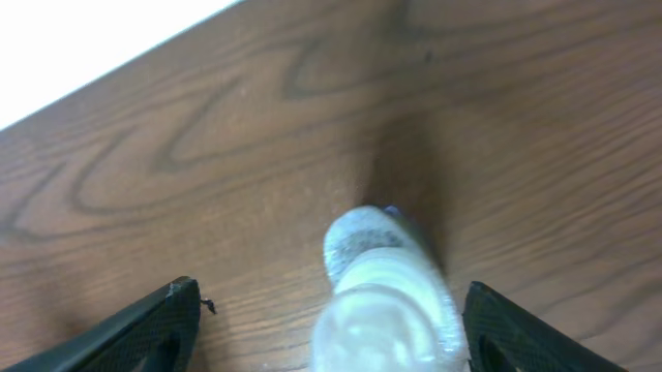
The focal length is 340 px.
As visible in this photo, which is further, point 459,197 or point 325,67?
point 325,67

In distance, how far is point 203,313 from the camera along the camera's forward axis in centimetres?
28.4

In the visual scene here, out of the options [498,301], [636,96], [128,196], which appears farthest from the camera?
[128,196]

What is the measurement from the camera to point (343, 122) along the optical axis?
259 mm

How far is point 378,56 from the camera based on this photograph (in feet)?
0.834

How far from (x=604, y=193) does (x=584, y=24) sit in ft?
0.370

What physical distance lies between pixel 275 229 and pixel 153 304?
7.56 inches

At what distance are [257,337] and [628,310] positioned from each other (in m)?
0.257

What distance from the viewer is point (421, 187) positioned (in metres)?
0.243

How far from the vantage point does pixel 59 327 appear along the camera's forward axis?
0.322 metres

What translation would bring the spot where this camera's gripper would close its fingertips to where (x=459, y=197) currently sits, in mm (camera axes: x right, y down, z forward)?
(93, -25, 141)

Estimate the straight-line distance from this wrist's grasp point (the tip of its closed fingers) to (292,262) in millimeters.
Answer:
175

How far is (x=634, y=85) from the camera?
212mm

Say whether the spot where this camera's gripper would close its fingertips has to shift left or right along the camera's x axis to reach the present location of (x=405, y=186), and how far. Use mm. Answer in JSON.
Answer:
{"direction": "right", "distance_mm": 57}

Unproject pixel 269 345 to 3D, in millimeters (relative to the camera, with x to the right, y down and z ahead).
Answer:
(-47, 129, 268)

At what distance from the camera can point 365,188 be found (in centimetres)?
25.3

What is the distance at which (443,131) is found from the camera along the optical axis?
9.46 inches

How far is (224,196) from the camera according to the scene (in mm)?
282

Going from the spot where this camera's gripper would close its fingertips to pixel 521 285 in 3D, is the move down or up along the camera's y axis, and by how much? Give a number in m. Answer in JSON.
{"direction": "down", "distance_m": 0.033}

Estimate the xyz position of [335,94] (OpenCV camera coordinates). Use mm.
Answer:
(6, -70, 261)

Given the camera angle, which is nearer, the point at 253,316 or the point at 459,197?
the point at 459,197

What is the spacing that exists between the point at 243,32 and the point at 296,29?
1.87 inches

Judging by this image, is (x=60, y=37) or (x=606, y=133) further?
(x=60, y=37)

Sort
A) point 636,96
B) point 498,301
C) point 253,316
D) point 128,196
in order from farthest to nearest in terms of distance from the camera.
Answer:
point 128,196 → point 253,316 → point 636,96 → point 498,301

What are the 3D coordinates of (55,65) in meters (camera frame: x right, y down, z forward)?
(-0.248, -0.108, 0.302)

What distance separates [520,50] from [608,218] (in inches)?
4.92

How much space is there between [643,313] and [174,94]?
0.381m
